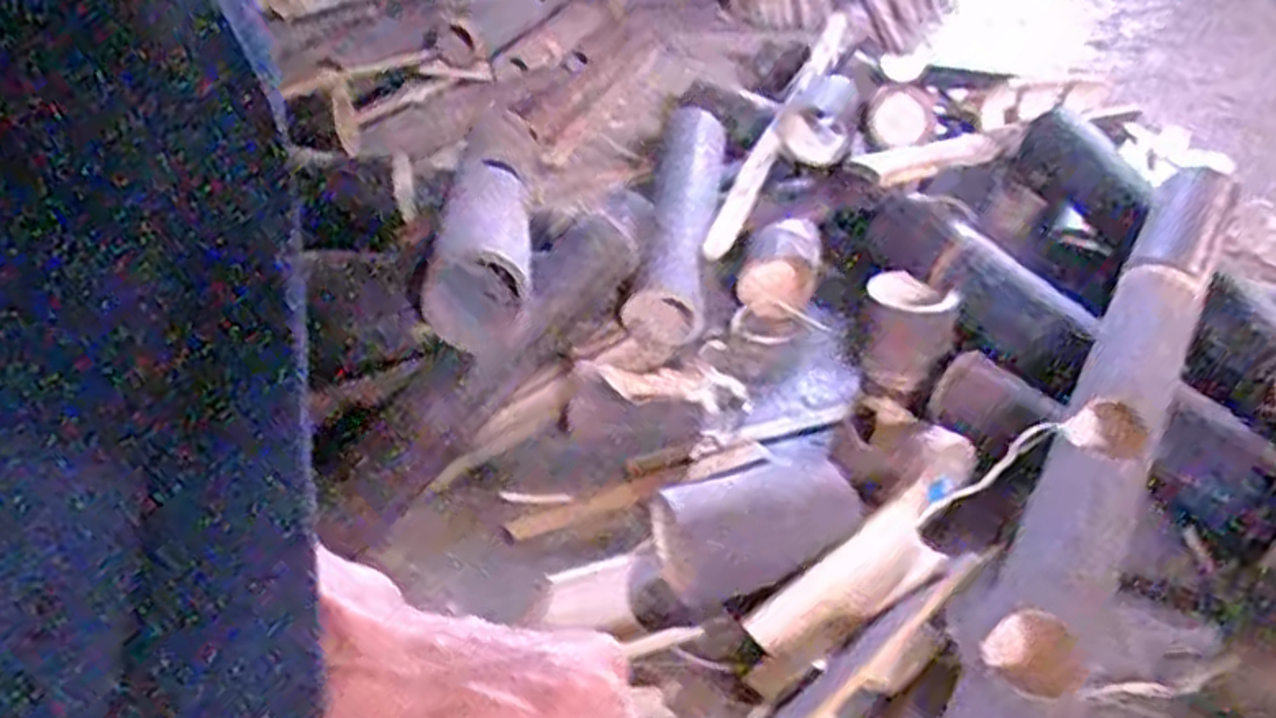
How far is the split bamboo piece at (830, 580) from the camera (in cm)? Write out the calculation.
Edges: (746, 633), (931, 482)
Real span ≈ 15.7 cm
Span in the image = √((931 - 746)² + (633 - 482)²) = 239 px
Focal length ≈ 1020 px
Distance from the camera = focal length × real span / span in the image = 1020 × 15.7 / 239 = 67.0 cm
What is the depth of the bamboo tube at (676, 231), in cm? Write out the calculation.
Edges: (712, 115), (652, 346)
Real span ≈ 25.2 cm
Span in the image = √((712 - 652)² + (346 - 115)²) = 239 px
Distance from the camera = focal length × real span / span in the image = 1020 × 25.2 / 239 = 107.5 cm
